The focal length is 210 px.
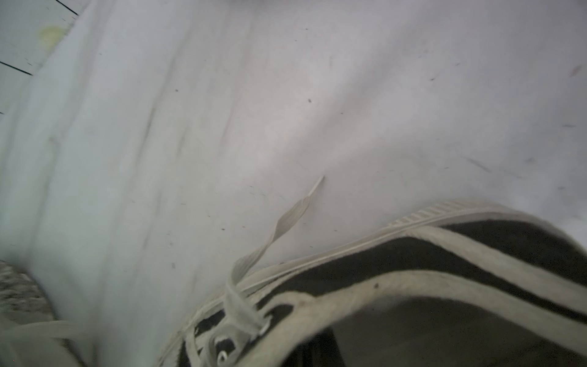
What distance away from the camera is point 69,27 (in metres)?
0.180

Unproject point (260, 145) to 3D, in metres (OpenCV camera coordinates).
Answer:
(-0.028, -0.025, 0.143)

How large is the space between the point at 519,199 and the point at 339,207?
0.100m

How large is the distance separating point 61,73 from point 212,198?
179 mm

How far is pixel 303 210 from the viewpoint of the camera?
136mm

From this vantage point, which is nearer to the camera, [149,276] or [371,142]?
[371,142]

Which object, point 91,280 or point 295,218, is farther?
point 91,280

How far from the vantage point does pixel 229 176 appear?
147 mm

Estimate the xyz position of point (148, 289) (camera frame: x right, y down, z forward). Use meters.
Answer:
(-0.115, 0.074, 0.154)

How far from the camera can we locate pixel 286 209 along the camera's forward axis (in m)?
0.138

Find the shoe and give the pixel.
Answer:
[412, 257]

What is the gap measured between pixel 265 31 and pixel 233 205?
4.64 inches

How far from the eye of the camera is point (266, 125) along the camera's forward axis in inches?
5.65

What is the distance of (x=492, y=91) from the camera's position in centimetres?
12.1

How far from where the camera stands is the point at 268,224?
0.140 metres

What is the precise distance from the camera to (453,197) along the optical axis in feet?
0.398

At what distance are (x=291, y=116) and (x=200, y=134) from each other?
7.0 centimetres
